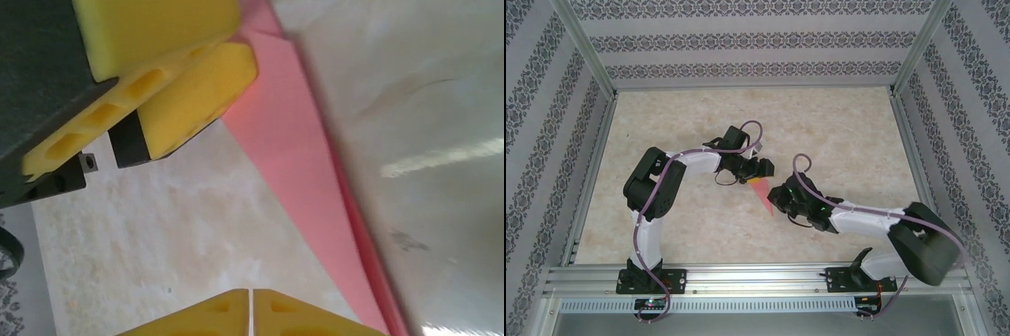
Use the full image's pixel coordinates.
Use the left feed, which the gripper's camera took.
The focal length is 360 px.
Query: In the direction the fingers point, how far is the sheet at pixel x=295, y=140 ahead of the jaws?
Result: 6.8 cm.
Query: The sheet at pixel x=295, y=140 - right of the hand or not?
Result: Yes.
